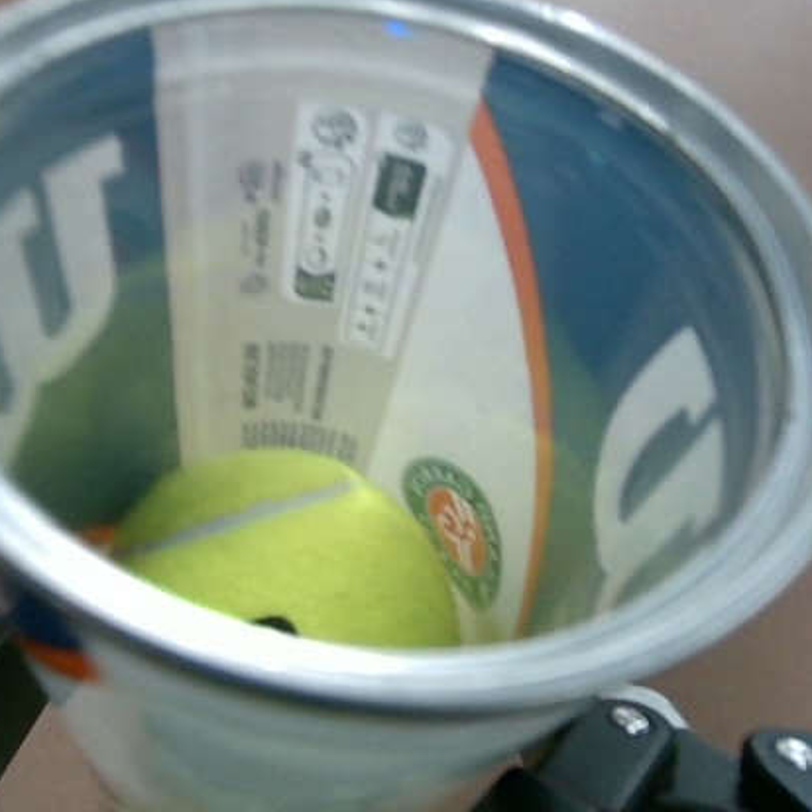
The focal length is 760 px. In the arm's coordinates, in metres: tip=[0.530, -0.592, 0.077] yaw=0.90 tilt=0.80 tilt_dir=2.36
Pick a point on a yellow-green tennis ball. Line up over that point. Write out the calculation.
Yellow-green tennis ball: pixel (290, 547)
Where the gripper would land: (262, 730)
Gap right in the image ≈ 0.003 m
Gap up in the image ≈ 0.025 m
Image right, in the arm's axes = (cos(yaw), sin(yaw)) = (cos(0.90), sin(0.90)) = (0.622, 0.783)
Image up, in the arm's axes = (-sin(yaw), cos(yaw)) = (-0.783, 0.622)
Move = gap right × image right + gap up × image up = 0.003 × (0.622, 0.783) + 0.025 × (-0.783, 0.622) = (-0.018, 0.018) m
Target = tip + move = (0.530, -0.592) + (-0.018, 0.018) = (0.512, -0.574) m
Distance to move = √((-0.018)² + 0.018²) = 0.025 m
Already lined up (within 0.02 m)? 0.025 ≥ 0.02, so no
